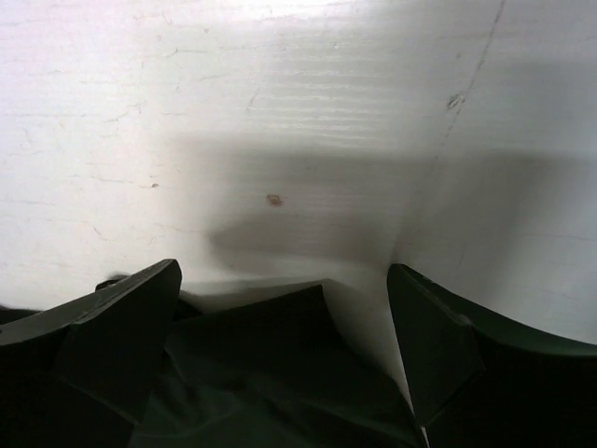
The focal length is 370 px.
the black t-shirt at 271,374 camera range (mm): 170
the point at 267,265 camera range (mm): 167
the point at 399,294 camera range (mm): 129
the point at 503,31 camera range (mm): 102
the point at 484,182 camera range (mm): 124
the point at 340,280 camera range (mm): 161
